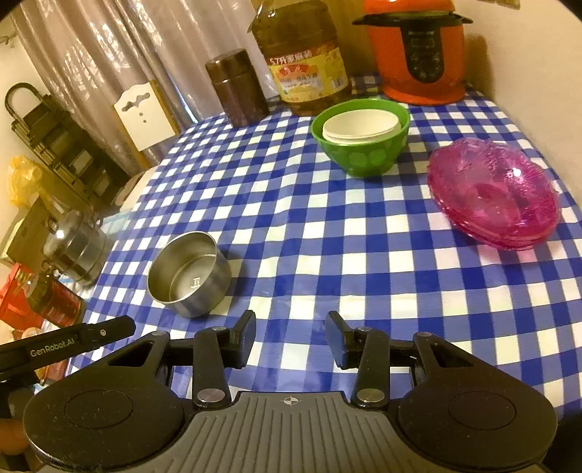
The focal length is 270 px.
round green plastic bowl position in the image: 363,145
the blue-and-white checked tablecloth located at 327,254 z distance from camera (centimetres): 33
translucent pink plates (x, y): 494,192
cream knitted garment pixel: cream knitted garment not found
